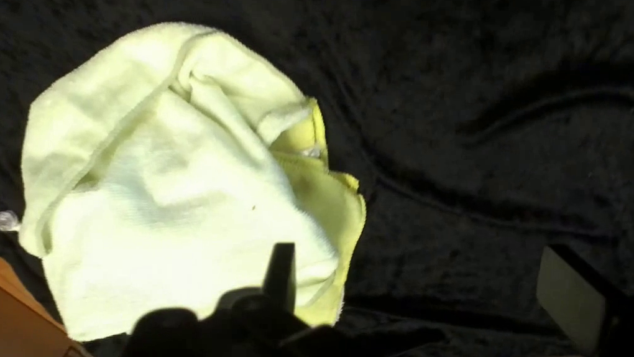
Question: Distance of the pale cloth located at [163, 213] from the lens in m?
Answer: 0.32 metres

Question: Tell which is farther away: the surface at [148, 125] or the surface at [446, 329].
Answer: the surface at [446, 329]

Question: Distance from the pale cloth located at [163, 213] to the surface at [174, 2] in m?
Answer: 0.15 metres

